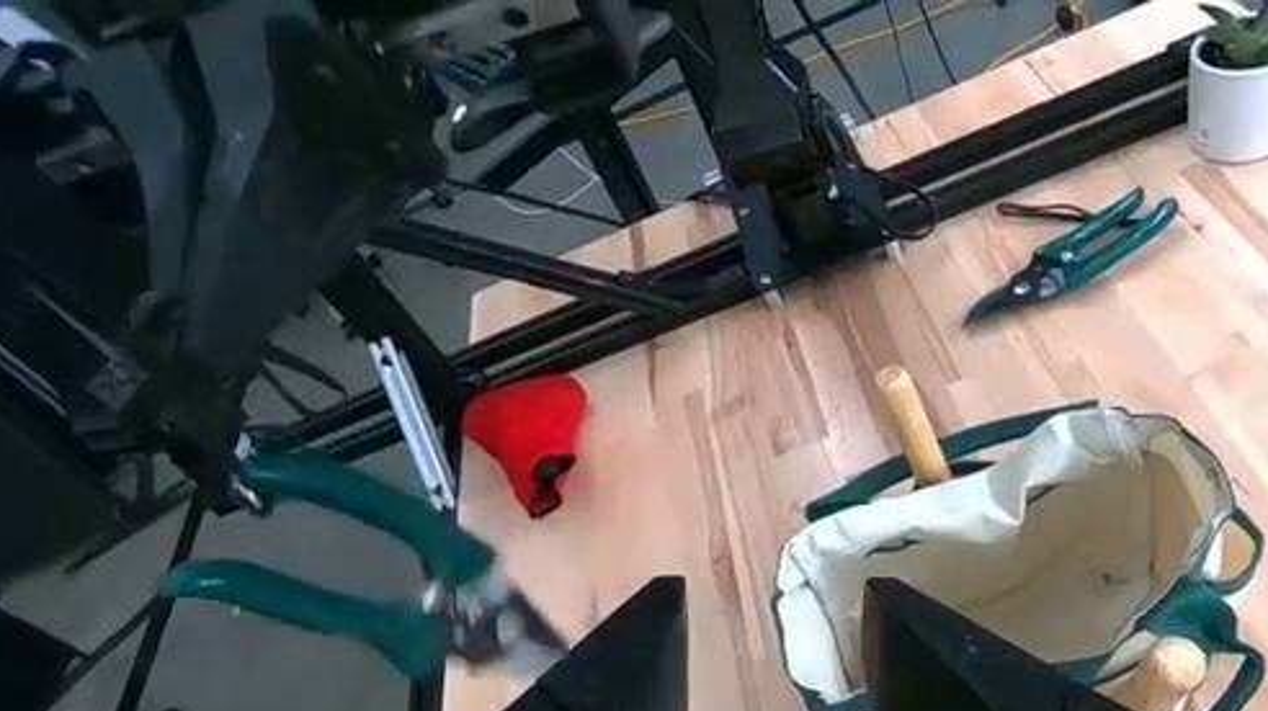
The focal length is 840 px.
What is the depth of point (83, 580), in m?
2.44
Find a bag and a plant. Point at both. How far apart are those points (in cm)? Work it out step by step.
Bag: pixel (1086, 542), depth ≈ 40.5 cm
Plant: pixel (1256, 39), depth ≈ 56.6 cm
Difference across the image ≈ 38.0 cm
Depth difference = 56.6 - 40.5 = 16.1 cm
Distance = √(difference across the image² + depth difference²) = √(38.0² + 16.1²) = 41.3 cm
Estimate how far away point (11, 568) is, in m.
2.49
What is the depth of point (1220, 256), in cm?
57.0
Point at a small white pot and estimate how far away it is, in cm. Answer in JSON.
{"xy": [1246, 104], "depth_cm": 57.9}
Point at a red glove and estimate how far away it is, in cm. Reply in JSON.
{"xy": [524, 416], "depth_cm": 66.4}
